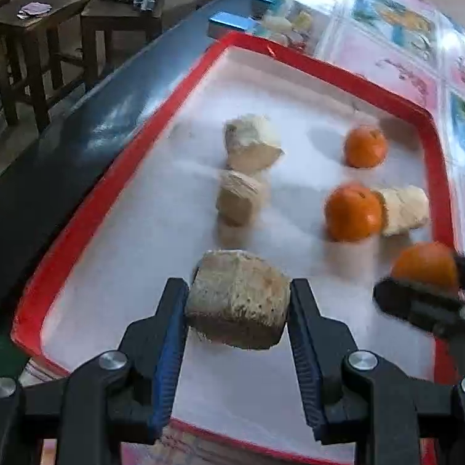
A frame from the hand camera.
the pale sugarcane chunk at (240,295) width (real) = 2.9 centimeters
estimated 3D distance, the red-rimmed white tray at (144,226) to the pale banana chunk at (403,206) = 16.0 centimeters
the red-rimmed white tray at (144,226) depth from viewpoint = 20.9 centimeters
